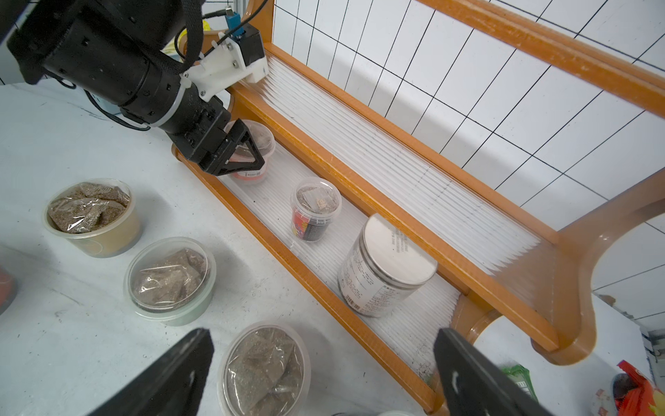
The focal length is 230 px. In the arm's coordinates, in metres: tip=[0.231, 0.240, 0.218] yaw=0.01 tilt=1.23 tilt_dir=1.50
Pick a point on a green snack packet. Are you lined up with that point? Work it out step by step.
Green snack packet: at (518, 373)
Spot straight below the gripper: (284, 393)
Error right in the image ≈ 0.315 m
Error up in the image ≈ 0.039 m
Image right, in the arm's axes = (cos(yaw), sin(yaw)) = (cos(0.01), sin(0.01)) = (1.000, 0.010)
Image up, in the arm's axes = (-sin(yaw), cos(yaw)) = (-0.010, 1.000)
Move = error right * image right + error up * image up = 0.315 * (1.000, 0.010) + 0.039 * (-0.010, 1.000) = (0.315, 0.042) m
Target = tip + move = (0.231, 0.240) + (0.315, 0.042) = (0.546, 0.282) m
Length of the move = sqrt(0.315^2 + 0.042^2) = 0.318 m
Lined up (within 0.02 m)? 0.318 >= 0.02, so no
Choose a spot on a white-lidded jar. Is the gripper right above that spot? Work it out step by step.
White-lidded jar: at (386, 267)
Spot straight below the gripper: (284, 393)
Error right in the image ≈ 0.081 m
Error up in the image ≈ 0.089 m
Image right, in the arm's axes = (cos(yaw), sin(yaw)) = (cos(0.01), sin(0.01)) = (1.000, 0.010)
Image up, in the arm's axes = (-sin(yaw), cos(yaw)) = (-0.010, 1.000)
Move = error right * image right + error up * image up = 0.081 * (1.000, 0.010) + 0.089 * (-0.010, 1.000) = (0.080, 0.090) m
Target = tip + move = (0.231, 0.240) + (0.080, 0.090) = (0.311, 0.330) m
Length of the move = sqrt(0.080^2 + 0.090^2) = 0.120 m
Lined up (within 0.02 m)? 0.120 >= 0.02, so no
